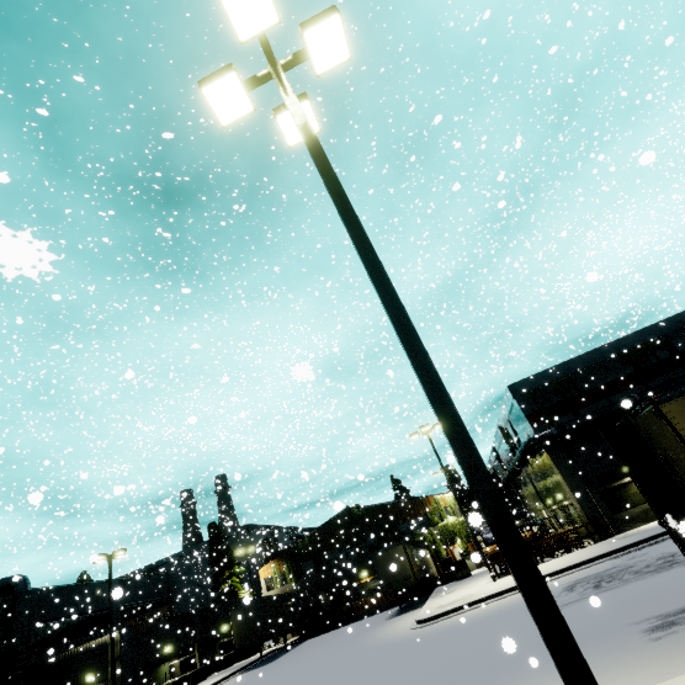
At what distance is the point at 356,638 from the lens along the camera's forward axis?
76.0ft

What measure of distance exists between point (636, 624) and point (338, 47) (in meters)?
13.4

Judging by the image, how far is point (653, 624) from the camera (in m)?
8.47

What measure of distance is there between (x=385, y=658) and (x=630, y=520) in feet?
59.0

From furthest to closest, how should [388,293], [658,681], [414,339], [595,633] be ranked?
[595,633]
[658,681]
[388,293]
[414,339]

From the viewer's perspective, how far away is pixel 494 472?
5623 centimetres

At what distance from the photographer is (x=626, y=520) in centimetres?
2352

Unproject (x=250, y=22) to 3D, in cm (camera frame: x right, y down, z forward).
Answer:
(-132, -458, 588)

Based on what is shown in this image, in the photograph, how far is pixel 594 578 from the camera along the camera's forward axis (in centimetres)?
1511

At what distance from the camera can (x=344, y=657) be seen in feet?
61.1

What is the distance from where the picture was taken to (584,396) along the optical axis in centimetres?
2728

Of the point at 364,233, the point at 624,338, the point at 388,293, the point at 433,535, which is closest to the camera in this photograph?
the point at 388,293

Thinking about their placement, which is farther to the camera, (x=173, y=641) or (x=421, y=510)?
(x=421, y=510)

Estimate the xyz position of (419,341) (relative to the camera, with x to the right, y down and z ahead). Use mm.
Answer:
(716, 7, 3647)

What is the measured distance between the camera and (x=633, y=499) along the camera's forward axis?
23995 millimetres

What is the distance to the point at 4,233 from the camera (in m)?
0.62

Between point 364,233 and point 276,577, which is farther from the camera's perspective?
point 276,577

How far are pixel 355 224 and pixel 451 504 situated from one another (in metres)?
43.8

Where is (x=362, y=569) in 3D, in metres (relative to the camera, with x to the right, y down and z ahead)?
(2.25, 24.73, 41.64)

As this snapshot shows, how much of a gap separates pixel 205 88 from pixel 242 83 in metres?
0.58

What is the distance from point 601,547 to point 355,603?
2923 centimetres

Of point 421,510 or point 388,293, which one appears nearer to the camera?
point 388,293

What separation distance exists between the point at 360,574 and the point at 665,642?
3966cm
